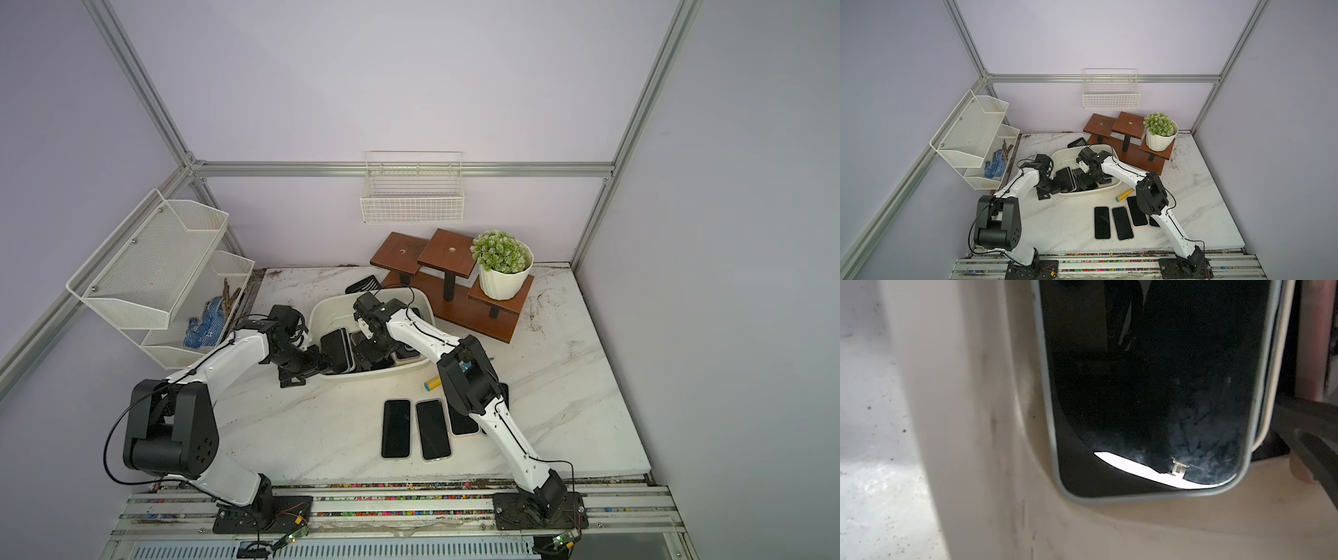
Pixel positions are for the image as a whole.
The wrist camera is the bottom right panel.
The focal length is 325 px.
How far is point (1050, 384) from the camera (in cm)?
11.0
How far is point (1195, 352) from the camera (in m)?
0.11
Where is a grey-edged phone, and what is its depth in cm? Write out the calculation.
Position in the image: (1147, 321)
Opposite edges: (1035, 323), (1287, 323)
Size in pixels = 1287 - 1035 = 252 px
Real size ≈ 8.5 cm
Distance = focal length * real size / size in pixels = 325 * 8.5 / 252 = 11.0 cm
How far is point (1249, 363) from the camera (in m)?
0.11
